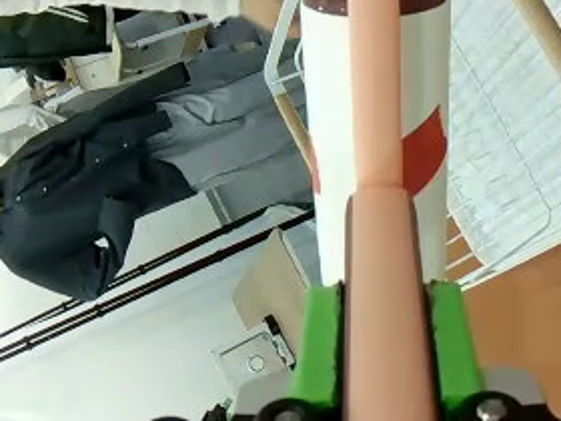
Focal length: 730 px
Prompt: At what distance from the camera does the spot at (199, 121) appear?
A) 1.1 m B) 2.4 m
Response: B

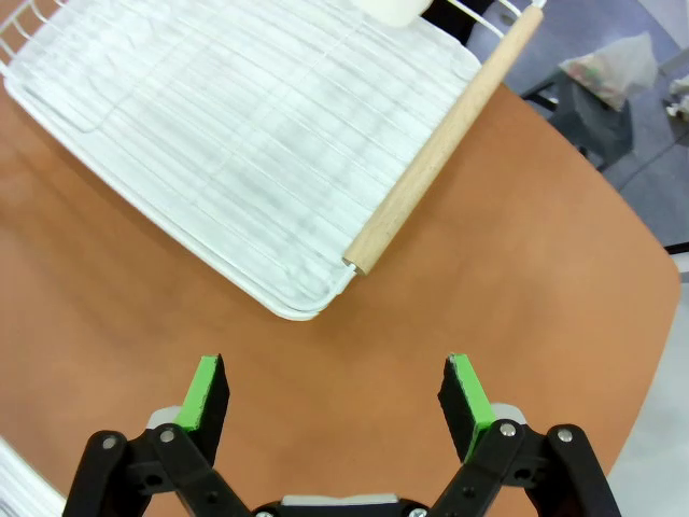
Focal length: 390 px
Prompt: At what distance from the camera does the spot at (321, 215) appear?
A) 0.5 m B) 0.2 m C) 0.3 m
Response: C

